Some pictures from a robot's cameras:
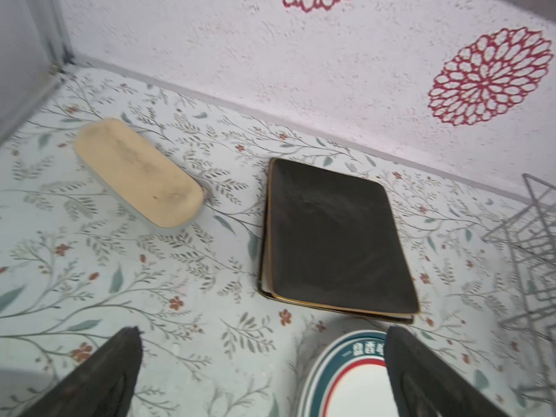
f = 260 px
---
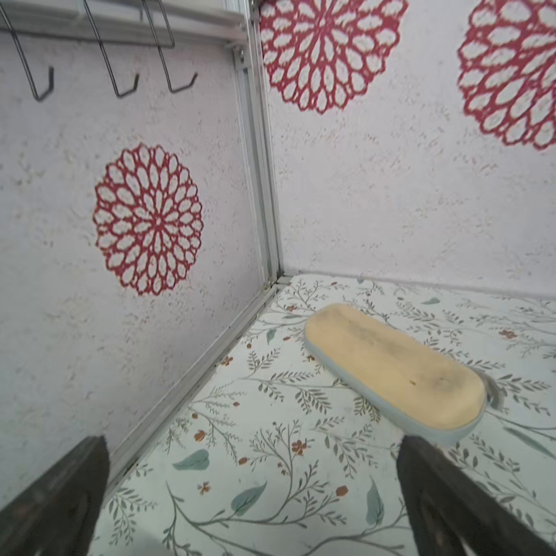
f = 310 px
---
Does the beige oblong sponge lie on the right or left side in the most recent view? Right
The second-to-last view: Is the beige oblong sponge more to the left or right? Left
